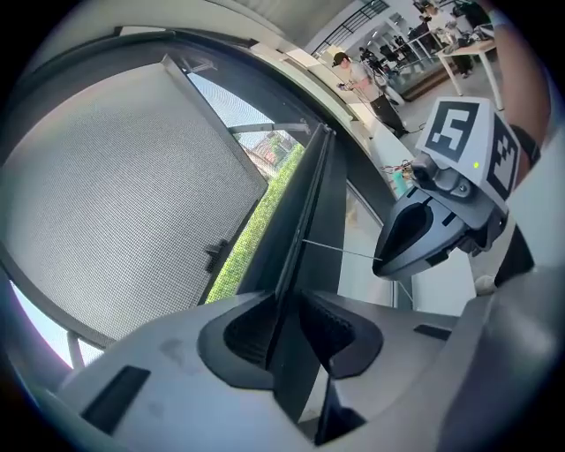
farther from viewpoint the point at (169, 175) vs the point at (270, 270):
The point at (169, 175)
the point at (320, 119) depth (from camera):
14 inches
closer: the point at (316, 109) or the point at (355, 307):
The point at (355, 307)
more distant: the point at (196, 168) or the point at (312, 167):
The point at (196, 168)
